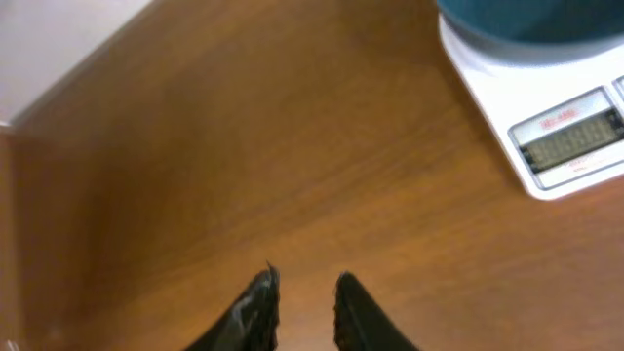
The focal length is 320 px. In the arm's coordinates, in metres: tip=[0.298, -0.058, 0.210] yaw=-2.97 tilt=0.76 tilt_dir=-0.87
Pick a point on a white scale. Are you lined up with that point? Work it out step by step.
White scale: at (551, 103)
Where the gripper would land if lowered vertically: (414, 252)
Gap right in the picture ~ 0.111 m
Gap up in the picture ~ 0.116 m
Picture right, in the arm's axes = (cos(yaw), sin(yaw)) = (cos(-2.97), sin(-2.97)) = (-0.985, -0.171)
Picture up, in the arm's axes = (-sin(yaw), cos(yaw)) = (0.171, -0.985)
Move = gap right * picture right + gap up * picture up = 0.111 * (-0.985, -0.171) + 0.116 * (0.171, -0.985) = (-0.089, -0.133) m
Goal = tip + move = (0.298, -0.058) + (-0.089, -0.133) = (0.209, -0.191) m
Distance to move = sqrt((-0.089)**2 + (-0.133)**2) = 0.160 m
Lined up (within 0.02 m)? 0.160 >= 0.02, so no
